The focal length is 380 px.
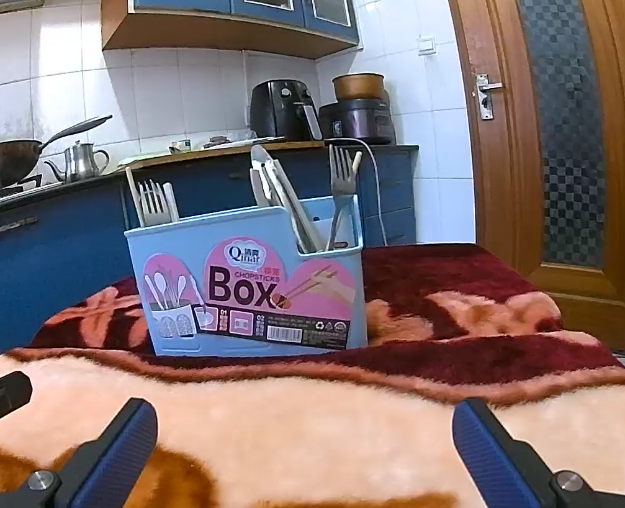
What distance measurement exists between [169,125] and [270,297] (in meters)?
1.277

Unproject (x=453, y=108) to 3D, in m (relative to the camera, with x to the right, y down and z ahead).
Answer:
(0.578, -0.612, 1.421)

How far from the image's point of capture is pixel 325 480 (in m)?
0.151

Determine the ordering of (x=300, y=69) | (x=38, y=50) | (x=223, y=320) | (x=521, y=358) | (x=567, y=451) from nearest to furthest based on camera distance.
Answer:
(x=567, y=451) < (x=521, y=358) < (x=223, y=320) < (x=38, y=50) < (x=300, y=69)

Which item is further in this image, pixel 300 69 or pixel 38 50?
pixel 300 69

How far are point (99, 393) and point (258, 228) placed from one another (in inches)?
6.69

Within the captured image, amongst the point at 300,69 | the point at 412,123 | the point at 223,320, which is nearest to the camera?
the point at 223,320

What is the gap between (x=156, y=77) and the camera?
1.258 m

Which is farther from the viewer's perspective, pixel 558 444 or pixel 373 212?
pixel 373 212

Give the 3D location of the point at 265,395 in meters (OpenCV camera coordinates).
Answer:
(-0.029, 0.088, 0.224)

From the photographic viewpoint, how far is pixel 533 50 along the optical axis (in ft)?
3.509

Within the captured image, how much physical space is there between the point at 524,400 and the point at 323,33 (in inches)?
64.04

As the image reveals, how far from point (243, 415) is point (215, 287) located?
0.104 metres

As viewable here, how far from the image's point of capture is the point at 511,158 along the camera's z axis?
1.235 m

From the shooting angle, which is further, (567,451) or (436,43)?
(436,43)

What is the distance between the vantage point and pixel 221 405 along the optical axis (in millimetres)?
217

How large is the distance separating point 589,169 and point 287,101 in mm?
1122

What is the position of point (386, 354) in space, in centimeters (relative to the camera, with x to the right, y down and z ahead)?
(5.3, 7.0, 25.7)

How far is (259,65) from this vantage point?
1.582m

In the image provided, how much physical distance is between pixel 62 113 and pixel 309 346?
4.119 ft

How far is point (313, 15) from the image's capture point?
4.538 ft

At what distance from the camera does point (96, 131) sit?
112.4 centimetres

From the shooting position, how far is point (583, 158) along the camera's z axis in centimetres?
107.5
